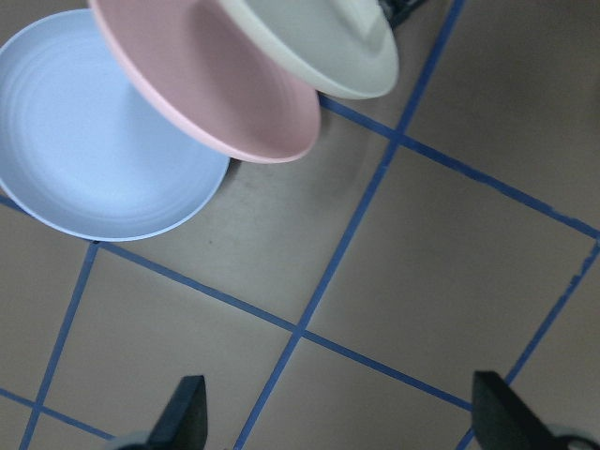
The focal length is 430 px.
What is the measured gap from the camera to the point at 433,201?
452mm

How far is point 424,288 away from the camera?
1.565 ft

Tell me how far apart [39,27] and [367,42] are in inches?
10.81

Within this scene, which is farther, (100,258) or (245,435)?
(245,435)

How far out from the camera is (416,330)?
1.609 ft

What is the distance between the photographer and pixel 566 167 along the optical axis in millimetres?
439

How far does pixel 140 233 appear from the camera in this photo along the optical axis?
0.40 m

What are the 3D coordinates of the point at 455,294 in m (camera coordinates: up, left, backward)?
(-0.075, -0.168, -0.478)

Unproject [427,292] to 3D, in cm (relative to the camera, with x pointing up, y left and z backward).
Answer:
(-7.2, -13.8, -47.8)

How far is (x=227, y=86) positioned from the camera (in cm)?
33.3

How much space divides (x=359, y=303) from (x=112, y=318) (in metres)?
0.28

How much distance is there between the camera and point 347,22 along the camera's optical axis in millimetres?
382

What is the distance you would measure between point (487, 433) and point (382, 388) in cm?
39.9

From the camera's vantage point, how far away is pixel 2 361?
51.2 cm

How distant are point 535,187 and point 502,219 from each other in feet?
0.15

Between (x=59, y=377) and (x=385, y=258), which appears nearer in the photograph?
(x=385, y=258)

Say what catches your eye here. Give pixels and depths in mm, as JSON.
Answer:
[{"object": "pink plate", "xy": [207, 84], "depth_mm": 316}, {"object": "blue plate", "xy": [95, 151], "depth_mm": 406}]

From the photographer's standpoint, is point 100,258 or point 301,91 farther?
point 100,258
